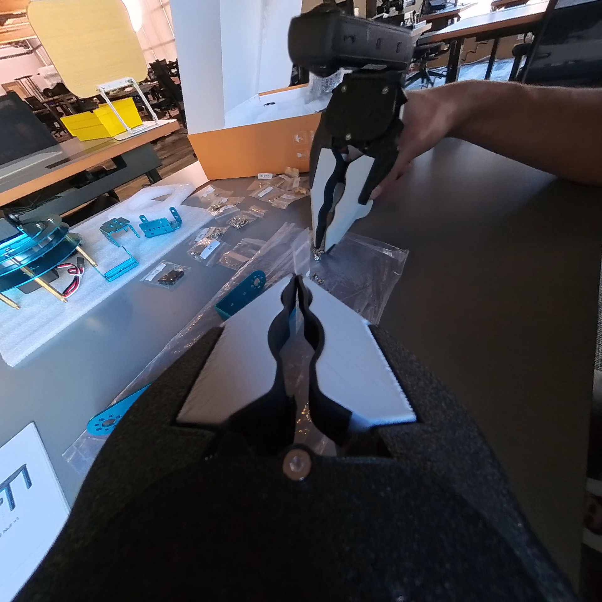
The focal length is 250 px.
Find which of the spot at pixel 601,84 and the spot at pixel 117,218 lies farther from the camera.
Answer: spot at pixel 601,84
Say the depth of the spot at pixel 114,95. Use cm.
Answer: 163.2
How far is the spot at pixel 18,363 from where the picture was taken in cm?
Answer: 26.5
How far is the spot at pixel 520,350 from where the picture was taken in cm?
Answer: 17.8
